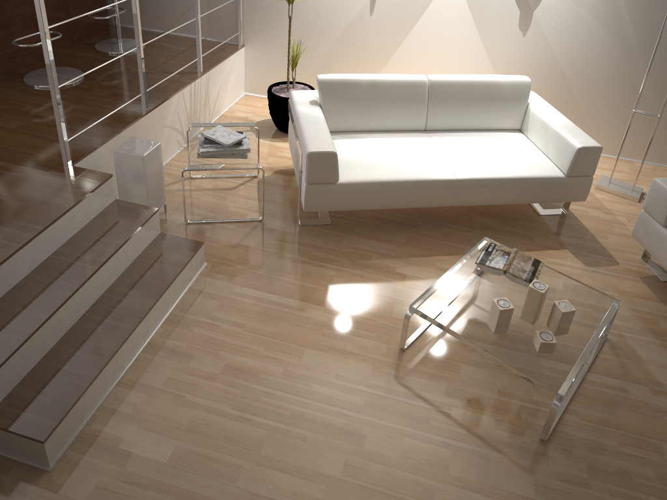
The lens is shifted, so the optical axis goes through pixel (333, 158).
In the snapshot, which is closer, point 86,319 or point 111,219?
point 86,319

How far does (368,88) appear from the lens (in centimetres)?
364

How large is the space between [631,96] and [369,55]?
2026 mm

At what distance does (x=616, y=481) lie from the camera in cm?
213

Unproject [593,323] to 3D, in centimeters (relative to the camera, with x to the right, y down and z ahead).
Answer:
(114, 73, 251)

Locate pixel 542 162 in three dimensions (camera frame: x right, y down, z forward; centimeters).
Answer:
(129, 2, 352)

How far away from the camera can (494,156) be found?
11.6 ft

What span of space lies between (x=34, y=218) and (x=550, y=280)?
242 cm

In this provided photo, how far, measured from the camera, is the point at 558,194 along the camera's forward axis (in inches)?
137

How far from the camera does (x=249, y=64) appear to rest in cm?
503

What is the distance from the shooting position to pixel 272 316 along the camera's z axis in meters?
2.76

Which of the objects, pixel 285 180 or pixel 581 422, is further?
pixel 285 180

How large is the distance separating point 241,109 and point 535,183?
2541 mm

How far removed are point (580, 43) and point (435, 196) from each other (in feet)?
6.14

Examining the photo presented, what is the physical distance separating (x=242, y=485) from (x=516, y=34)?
11.6ft

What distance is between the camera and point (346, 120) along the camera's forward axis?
3667 mm

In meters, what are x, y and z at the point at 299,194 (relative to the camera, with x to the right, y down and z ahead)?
(-0.20, 0.21, 3.32)

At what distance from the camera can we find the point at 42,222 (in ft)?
8.35

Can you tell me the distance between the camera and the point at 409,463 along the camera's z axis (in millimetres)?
2138

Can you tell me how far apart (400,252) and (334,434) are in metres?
1.23

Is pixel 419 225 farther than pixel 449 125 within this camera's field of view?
No

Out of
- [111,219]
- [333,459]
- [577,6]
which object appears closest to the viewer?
[333,459]

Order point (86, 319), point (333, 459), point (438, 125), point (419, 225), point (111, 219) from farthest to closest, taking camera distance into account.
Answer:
point (438, 125) → point (419, 225) → point (111, 219) → point (86, 319) → point (333, 459)
